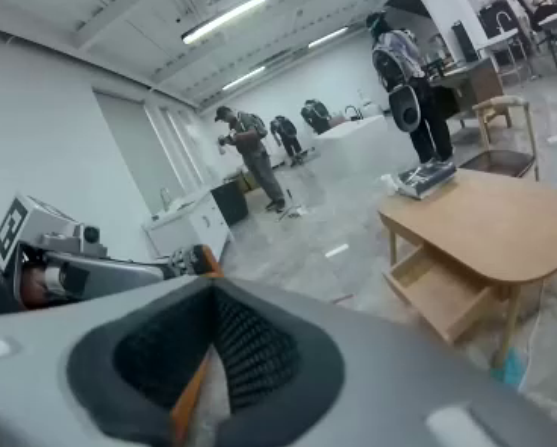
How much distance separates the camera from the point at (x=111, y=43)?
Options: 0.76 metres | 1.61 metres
1.61 metres
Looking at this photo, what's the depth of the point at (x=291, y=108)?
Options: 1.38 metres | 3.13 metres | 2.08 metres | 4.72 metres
4.72 metres
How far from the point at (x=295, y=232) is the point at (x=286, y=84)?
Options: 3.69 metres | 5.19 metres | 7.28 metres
3.69 metres
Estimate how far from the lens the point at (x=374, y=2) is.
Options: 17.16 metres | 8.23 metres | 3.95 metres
3.95 metres
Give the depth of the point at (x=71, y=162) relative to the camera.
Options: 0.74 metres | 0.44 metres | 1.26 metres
1.26 metres
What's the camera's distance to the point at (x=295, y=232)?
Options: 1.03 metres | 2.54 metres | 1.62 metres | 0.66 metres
2.54 metres
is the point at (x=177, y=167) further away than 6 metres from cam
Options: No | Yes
No
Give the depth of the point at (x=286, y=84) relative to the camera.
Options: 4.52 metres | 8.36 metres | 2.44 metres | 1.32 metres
4.52 metres
